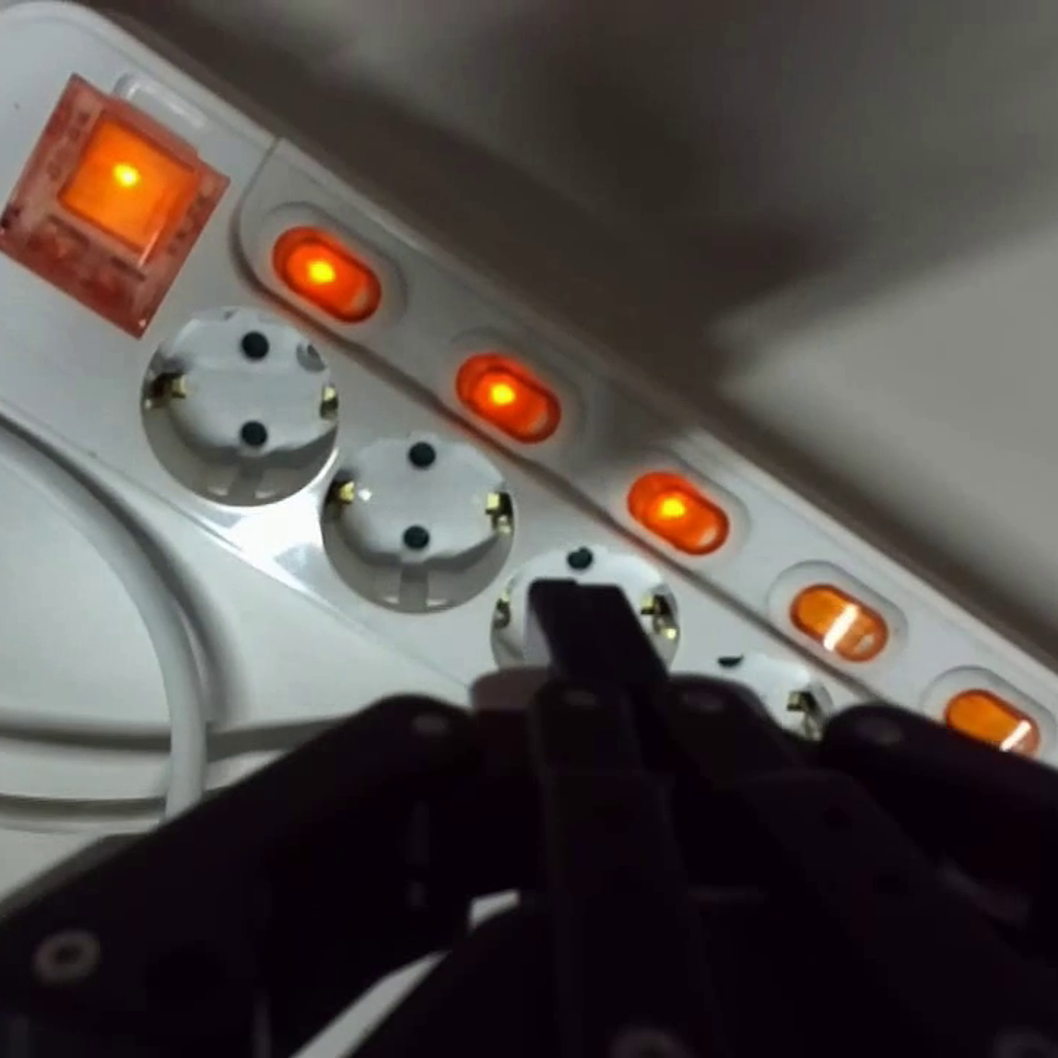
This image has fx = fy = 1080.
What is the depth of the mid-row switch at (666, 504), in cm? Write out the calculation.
True size ≈ 2.3 cm
Edges: (634, 480), (722, 546)
Size in pixels = √((722 − 634)² + (546 − 480)²) = 110 px
Distance from the camera = focal length × true size ÷ size in pixels = 1080 × 2.3 ÷ 110 = 22.6 cm
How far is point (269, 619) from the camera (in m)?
0.27
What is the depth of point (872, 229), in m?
0.23
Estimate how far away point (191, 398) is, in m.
0.23
